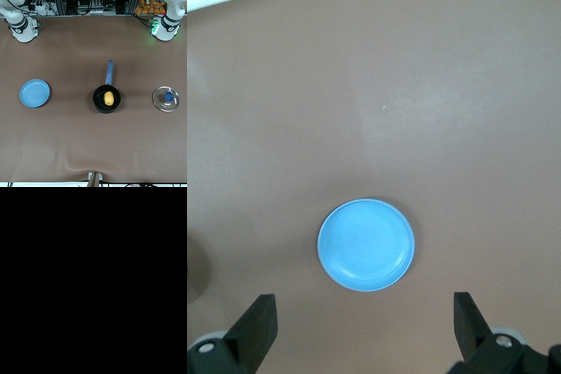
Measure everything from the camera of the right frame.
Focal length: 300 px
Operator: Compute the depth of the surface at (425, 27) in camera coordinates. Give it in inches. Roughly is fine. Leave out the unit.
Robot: 23
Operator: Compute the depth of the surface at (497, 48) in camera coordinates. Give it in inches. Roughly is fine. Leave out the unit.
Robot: 23
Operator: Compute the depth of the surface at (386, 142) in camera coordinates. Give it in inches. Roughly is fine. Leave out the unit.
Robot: 24
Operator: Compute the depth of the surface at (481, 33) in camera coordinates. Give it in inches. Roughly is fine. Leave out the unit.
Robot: 23
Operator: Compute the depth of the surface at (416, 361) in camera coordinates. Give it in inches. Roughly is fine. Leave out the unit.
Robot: 27
